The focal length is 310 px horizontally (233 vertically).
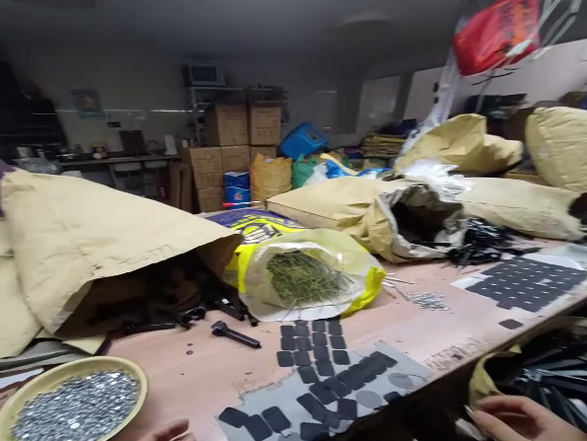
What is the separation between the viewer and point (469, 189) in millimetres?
1259

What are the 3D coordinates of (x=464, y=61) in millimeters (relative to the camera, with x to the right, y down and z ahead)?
(710, -882, 1647)

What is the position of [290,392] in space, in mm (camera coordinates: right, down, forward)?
(-4, 331, 409)

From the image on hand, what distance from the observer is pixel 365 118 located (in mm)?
5456

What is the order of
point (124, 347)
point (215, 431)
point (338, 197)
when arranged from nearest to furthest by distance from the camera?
point (215, 431)
point (124, 347)
point (338, 197)

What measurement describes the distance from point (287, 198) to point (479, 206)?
25.49 inches

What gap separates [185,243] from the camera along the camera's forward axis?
595 millimetres

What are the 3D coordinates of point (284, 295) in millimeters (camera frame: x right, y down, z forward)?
(-22, 225, 681)

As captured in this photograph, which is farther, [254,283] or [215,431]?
[254,283]

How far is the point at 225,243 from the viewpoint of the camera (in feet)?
2.162

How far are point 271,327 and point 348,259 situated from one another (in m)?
0.275

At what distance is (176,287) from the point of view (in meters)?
0.674

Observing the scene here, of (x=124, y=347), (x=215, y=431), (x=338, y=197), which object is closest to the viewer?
(x=215, y=431)

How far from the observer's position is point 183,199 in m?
2.881

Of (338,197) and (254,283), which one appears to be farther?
(338,197)

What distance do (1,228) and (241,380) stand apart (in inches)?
32.70

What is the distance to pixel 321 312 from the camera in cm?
63.0

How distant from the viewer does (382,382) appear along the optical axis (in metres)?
0.446

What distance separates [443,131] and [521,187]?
487mm

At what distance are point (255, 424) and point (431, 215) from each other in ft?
3.434

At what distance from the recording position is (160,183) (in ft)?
12.453

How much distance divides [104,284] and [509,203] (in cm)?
131.5
